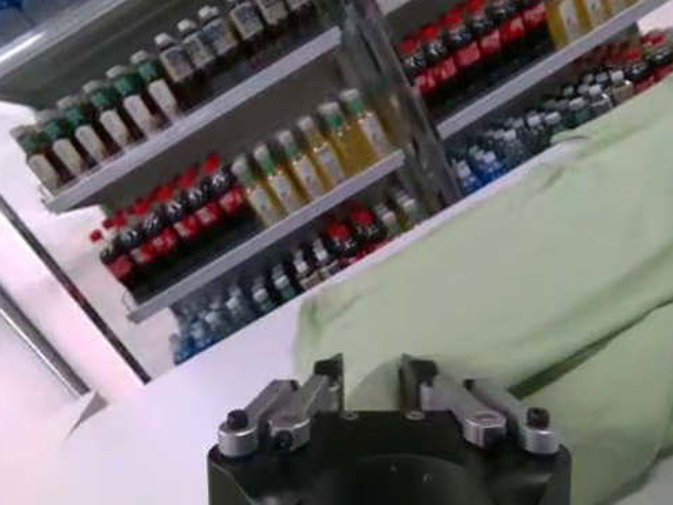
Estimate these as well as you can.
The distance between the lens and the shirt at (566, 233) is 324 mm.
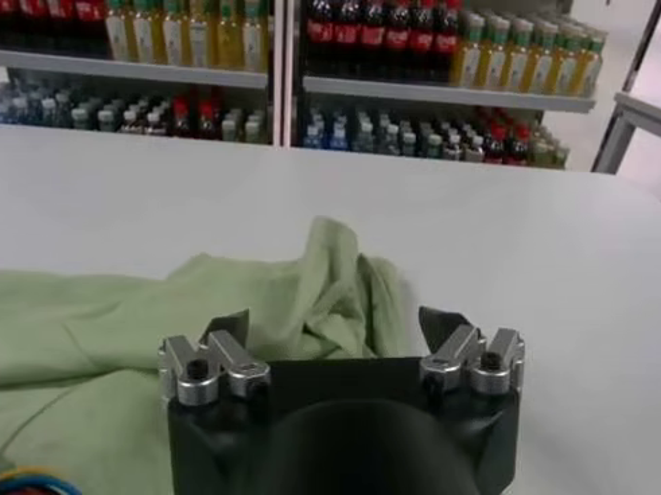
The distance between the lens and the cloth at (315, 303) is 265 mm.
